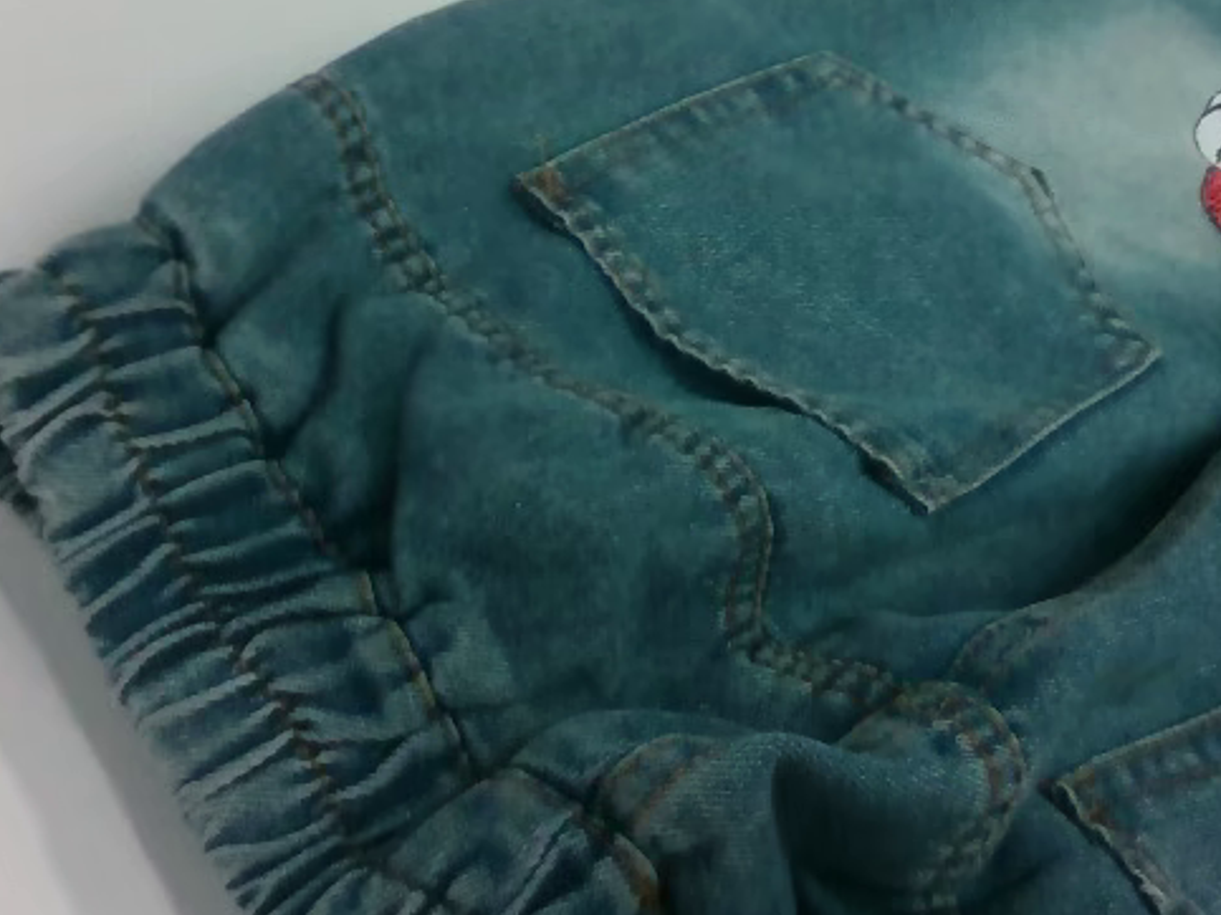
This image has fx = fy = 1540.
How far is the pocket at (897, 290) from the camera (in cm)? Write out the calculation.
Real size ~ 11.7 cm
Endpoints: (642, 119), (1081, 413)
Apparent size = sqrt((1081 - 642)**2 + (413 - 119)**2) = 528 px
Depth = focal length * real size / apparent size = 1540 * 11.7 / 528 = 34.1 cm
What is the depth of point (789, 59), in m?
0.385
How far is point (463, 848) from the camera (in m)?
0.232
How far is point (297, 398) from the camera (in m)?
0.267
